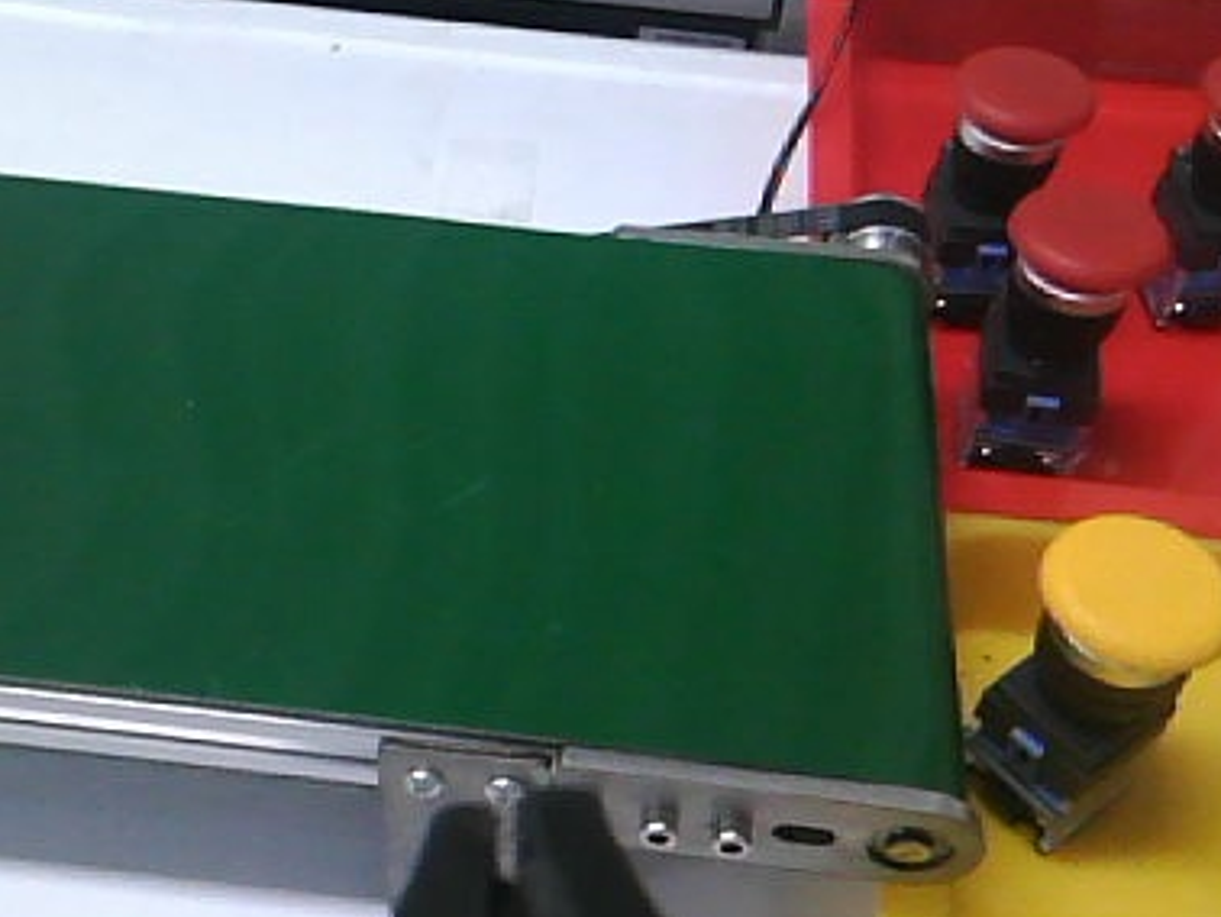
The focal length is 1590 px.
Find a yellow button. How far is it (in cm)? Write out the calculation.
Pixel: (1138, 598)
Endpoints: (1084, 519), (1191, 669)
Apparent span = sqrt((1191 - 1084)^2 + (669 - 519)^2) = 184 px
True span: about 3.6 cm
Distance from the camera = focal length * true span / apparent span = 1590 * 3.6 / 184 = 31.1 cm
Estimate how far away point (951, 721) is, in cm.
30.4
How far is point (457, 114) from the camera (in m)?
0.544
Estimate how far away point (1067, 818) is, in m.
0.348
